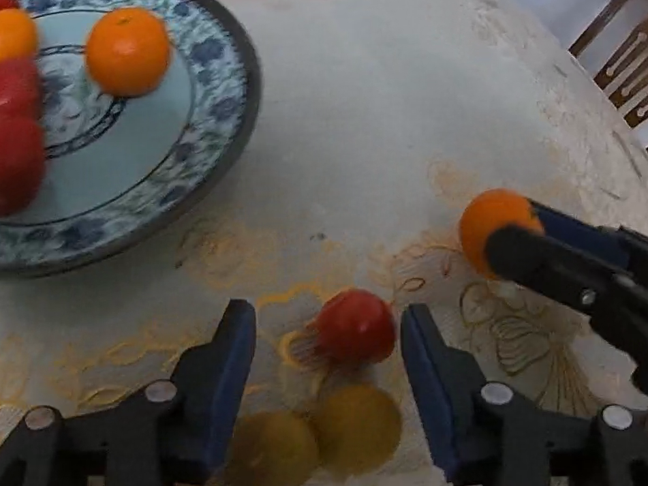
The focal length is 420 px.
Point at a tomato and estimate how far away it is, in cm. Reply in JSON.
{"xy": [356, 328], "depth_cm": 11.8}
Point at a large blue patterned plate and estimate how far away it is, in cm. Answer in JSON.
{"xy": [129, 165], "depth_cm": 13.7}
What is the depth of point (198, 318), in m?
0.124
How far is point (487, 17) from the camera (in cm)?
34.1
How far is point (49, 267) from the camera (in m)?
0.098
